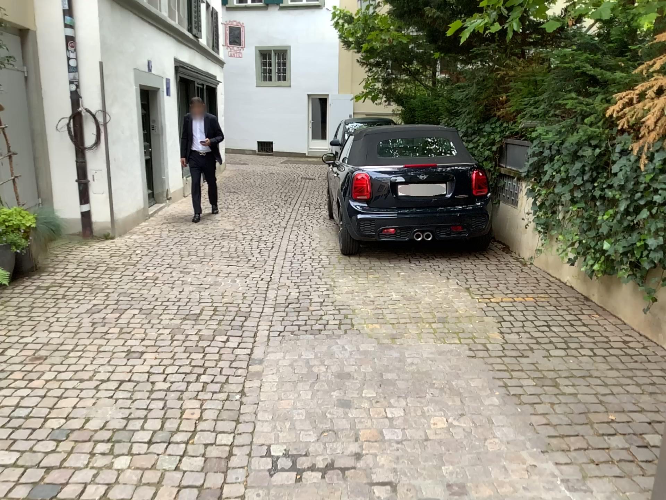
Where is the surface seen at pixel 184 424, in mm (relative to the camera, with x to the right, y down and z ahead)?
(-720, 878, 2785)

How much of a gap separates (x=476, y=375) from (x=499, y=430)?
615 millimetres

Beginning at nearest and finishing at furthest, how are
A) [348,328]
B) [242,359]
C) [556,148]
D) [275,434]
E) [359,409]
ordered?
[275,434], [359,409], [242,359], [348,328], [556,148]

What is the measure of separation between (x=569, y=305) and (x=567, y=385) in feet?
5.09

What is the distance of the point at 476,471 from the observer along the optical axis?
2412 millimetres

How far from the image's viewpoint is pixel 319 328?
13.5ft

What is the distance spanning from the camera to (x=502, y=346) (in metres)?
3.76

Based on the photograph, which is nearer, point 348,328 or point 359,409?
point 359,409

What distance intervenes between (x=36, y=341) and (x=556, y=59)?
4.42 metres

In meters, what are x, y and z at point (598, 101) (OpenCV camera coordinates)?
(1.93, -1.06, 3.93)

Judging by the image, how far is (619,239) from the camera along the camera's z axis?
3699 millimetres

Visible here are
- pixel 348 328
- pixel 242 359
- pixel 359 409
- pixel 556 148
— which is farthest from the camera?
pixel 556 148

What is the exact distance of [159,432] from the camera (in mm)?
2703

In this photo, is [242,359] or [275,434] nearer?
[275,434]

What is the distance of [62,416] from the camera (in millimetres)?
2812

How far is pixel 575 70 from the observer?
14.1 ft

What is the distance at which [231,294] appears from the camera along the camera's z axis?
16.1 ft

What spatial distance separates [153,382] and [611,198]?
3344 mm

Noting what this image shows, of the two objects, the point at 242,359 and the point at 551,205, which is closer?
the point at 242,359

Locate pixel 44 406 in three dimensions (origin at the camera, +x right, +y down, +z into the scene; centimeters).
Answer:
(-149, 82, 291)

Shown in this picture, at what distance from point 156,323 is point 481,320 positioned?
8.12 ft

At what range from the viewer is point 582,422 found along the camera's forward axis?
2820mm

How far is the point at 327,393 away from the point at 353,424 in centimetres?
36
